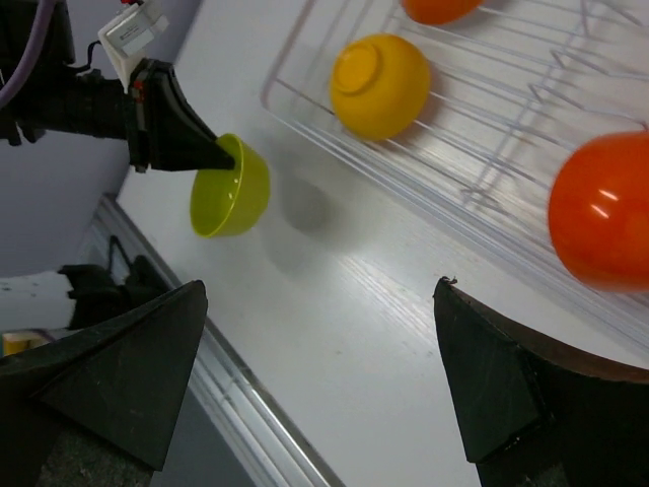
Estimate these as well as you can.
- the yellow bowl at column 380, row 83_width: 10 centimeters
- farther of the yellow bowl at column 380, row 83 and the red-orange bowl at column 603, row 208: the yellow bowl
